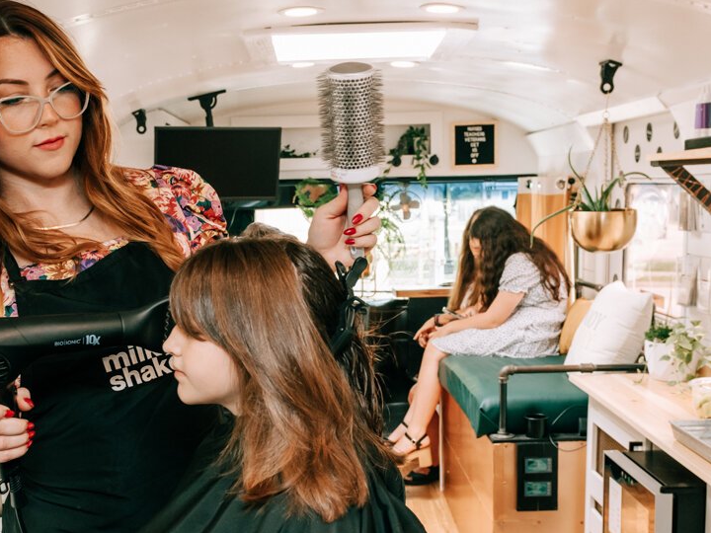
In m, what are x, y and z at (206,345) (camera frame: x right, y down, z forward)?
(-0.21, 0.11, 1.51)

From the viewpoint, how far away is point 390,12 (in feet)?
11.8

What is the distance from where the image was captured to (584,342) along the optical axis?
4797 mm

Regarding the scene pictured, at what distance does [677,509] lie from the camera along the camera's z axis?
2740 millimetres

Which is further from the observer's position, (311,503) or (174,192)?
(174,192)

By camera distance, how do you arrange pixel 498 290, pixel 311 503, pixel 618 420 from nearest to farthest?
pixel 311 503, pixel 618 420, pixel 498 290

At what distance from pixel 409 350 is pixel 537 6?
430cm

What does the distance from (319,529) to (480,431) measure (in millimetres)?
2954

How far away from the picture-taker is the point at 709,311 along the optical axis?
14.8ft

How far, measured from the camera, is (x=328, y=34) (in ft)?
12.7

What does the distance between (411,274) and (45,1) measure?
5979mm

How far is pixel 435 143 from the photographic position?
8.12 metres

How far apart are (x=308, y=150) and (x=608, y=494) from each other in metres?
5.06

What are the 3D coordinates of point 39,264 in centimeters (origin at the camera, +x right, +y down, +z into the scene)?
(-52, 0, 178)

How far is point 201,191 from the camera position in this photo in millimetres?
2084

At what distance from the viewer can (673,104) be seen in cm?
453

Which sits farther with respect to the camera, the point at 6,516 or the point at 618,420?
the point at 618,420

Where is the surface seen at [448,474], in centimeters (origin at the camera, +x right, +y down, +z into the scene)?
(49, 109, 570)

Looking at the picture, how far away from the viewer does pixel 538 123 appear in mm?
7360

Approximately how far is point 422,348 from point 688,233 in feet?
9.61

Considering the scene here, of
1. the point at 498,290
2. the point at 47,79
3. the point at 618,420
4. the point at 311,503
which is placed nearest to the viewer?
the point at 311,503

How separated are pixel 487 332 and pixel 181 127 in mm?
1853

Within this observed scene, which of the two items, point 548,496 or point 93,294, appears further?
point 548,496
